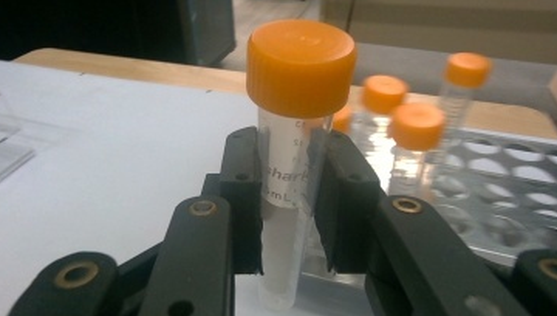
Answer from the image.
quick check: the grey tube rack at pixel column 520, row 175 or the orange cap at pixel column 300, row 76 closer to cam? orange cap
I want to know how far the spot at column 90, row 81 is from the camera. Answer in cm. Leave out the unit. 44.7
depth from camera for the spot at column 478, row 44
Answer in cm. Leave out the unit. 131.7
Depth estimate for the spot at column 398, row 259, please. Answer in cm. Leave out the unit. 6.3
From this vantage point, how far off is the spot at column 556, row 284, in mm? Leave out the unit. 55
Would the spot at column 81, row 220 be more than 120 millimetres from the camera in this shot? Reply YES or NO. YES.
